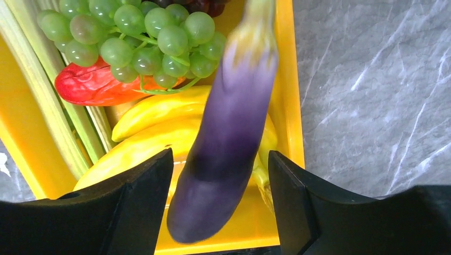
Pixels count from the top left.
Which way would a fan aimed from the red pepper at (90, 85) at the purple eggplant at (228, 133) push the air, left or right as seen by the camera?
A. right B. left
A.
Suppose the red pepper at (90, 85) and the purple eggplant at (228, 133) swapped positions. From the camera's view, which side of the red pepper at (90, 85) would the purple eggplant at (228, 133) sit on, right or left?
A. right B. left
B.
